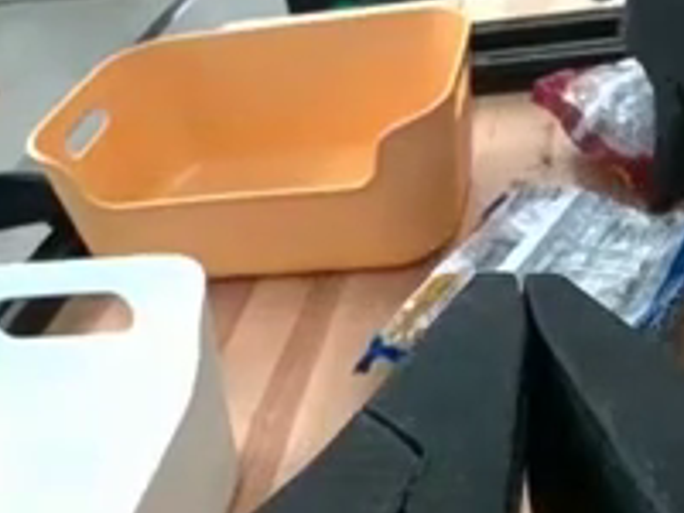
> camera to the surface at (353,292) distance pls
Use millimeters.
The depth is 506mm.
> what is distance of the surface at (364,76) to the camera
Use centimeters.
Looks like 59.9cm.
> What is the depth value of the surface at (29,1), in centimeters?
Depth: 424.8cm.
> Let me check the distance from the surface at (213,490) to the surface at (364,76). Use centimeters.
Estimated: 28.0cm.
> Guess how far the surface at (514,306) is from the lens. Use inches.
The surface at (514,306) sits about 3.7in away.
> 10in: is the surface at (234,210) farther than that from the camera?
Yes
